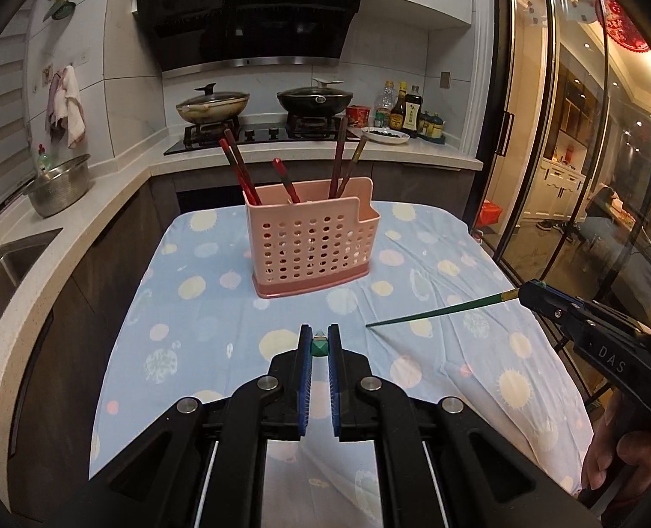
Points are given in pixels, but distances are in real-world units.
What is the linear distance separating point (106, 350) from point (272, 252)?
1.712 ft

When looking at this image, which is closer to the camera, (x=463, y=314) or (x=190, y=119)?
(x=463, y=314)

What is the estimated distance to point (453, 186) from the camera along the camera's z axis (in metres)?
1.012

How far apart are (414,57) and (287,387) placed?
1.667 m

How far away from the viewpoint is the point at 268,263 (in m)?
0.344

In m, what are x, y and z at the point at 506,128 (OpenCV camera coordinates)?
(0.801, -0.592, 0.839)

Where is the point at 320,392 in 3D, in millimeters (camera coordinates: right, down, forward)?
(-5, 143, 269)

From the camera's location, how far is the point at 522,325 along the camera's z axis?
0.351 m

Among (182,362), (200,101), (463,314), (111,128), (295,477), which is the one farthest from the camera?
(200,101)

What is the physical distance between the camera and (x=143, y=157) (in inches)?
31.03

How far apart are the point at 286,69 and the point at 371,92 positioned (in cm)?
47.9

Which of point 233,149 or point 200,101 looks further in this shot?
point 200,101

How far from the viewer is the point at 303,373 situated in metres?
0.088

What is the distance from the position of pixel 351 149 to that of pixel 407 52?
35.89 inches

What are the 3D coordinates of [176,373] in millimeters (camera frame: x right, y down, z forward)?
(-178, 132, 262)

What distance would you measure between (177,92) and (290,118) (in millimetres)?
657

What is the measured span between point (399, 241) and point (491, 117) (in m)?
0.892

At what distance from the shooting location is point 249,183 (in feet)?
1.028

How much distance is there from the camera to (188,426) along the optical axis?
5.6 cm

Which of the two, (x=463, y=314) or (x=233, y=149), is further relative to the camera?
(x=463, y=314)

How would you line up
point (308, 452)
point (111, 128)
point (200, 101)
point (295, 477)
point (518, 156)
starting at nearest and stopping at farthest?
point (295, 477) → point (308, 452) → point (111, 128) → point (200, 101) → point (518, 156)

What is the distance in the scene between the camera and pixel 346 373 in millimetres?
87

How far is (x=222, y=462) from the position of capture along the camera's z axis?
1.80 inches
